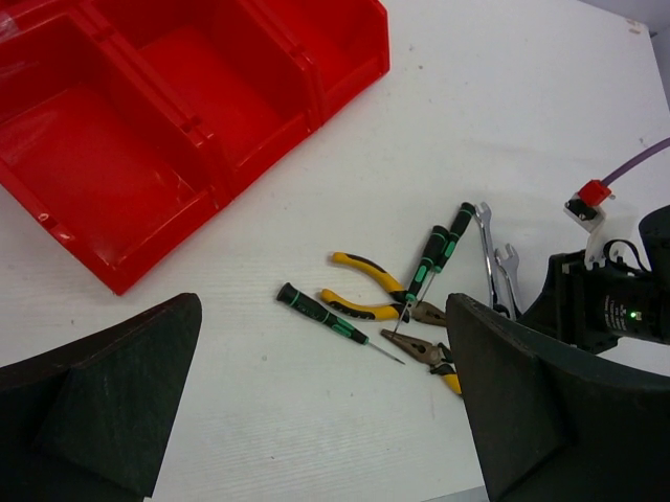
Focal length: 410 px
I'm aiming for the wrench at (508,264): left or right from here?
Right, judging by the image.
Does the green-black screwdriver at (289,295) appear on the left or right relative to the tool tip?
I'd say left.
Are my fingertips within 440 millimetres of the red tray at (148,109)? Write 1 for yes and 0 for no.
1
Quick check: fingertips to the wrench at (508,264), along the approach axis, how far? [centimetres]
That'd be 22.4 centimetres.
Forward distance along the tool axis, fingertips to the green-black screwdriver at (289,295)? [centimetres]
It's 12.5 centimetres.
